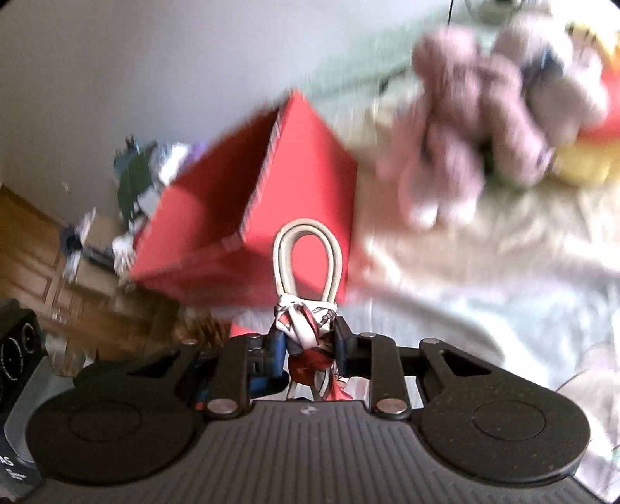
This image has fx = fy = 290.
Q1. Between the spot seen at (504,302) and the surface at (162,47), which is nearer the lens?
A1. The spot seen at (504,302).

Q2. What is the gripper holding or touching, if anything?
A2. The gripper is holding a looped pale strap with patterned red and white cloth wrapped around it.

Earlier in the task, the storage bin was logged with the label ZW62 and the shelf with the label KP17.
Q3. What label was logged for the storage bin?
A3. The storage bin was logged with the label ZW62.

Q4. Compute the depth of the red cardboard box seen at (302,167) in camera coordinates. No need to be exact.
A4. 0.28 m.

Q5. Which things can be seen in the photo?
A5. There is a black gripper, an open box, a looped strap with patterned cloth, some plush toys, pale bedding and a pile of mixed items.

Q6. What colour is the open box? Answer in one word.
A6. Red

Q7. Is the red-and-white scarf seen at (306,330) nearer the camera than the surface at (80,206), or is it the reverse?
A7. The red-and-white scarf seen at (306,330).

